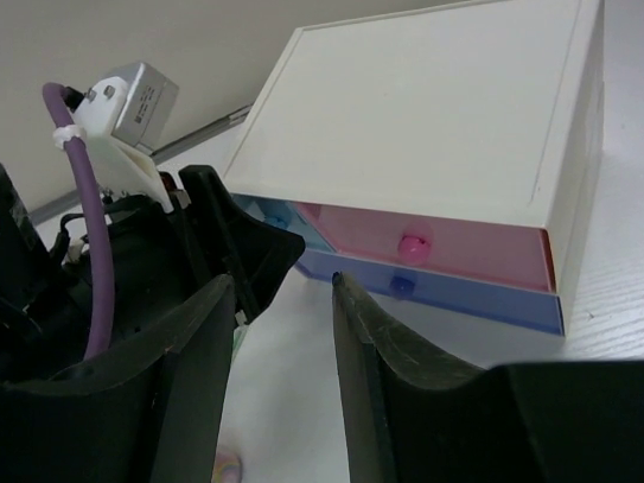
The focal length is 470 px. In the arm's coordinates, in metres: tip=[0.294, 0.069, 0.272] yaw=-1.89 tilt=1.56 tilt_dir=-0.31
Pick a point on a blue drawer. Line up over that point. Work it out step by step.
Blue drawer: at (525, 307)
Going straight down, the gripper lands at: (391, 378)
Gap right in the image ≈ 0.062 m
Gap up in the image ≈ 0.069 m
Image right, in the arm's axes = (cos(yaw), sin(yaw)) = (cos(-1.89), sin(-1.89)) = (-0.314, -0.949)
Image up, in the arm's axes = (-sin(yaw), cos(yaw)) = (0.949, -0.314)
Move = gap right · image right + gap up · image up = 0.062 · (-0.314, -0.949) + 0.069 · (0.949, -0.314) = (0.046, -0.081) m
Goal = tip + move = (0.294, 0.069) + (0.046, -0.081) = (0.340, -0.012) m
Length of the move = √(0.046² + (-0.081)²) = 0.093 m
Lined up to begin with (within 0.02 m)? 0.093 ≥ 0.02, so no
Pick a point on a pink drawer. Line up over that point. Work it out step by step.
Pink drawer: at (478, 250)
Going straight down, the gripper lands at: (391, 378)
Gap right in the image ≈ 0.049 m
Gap up in the image ≈ 0.071 m
Image right, in the arm's axes = (cos(yaw), sin(yaw)) = (cos(-1.89), sin(-1.89)) = (-0.314, -0.949)
Image up, in the arm's axes = (-sin(yaw), cos(yaw)) = (0.949, -0.314)
Move = gap right · image right + gap up · image up = 0.049 · (-0.314, -0.949) + 0.071 · (0.949, -0.314) = (0.052, -0.069) m
Goal = tip + move = (0.294, 0.069) + (0.052, -0.069) = (0.346, 0.000) m
Length of the move = √(0.052² + (-0.069)²) = 0.086 m
Lined up to begin with (within 0.02 m)? 0.086 ≥ 0.02, so no
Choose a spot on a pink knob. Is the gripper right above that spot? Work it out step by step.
Pink knob: at (414, 250)
Going straight down, the gripper lands at: (391, 378)
Gap right in the image ≈ 0.015 m
Gap up in the image ≈ 0.083 m
Image right, in the arm's axes = (cos(yaw), sin(yaw)) = (cos(-1.89), sin(-1.89)) = (-0.314, -0.949)
Image up, in the arm's axes = (-sin(yaw), cos(yaw)) = (0.949, -0.314)
Move = gap right · image right + gap up · image up = 0.015 · (-0.314, -0.949) + 0.083 · (0.949, -0.314) = (0.074, -0.040) m
Goal = tip + move = (0.294, 0.069) + (0.074, -0.040) = (0.368, 0.029) m
Length of the move = √(0.074² + (-0.040)²) = 0.084 m
Lined up (within 0.02 m)? 0.084 ≥ 0.02, so no
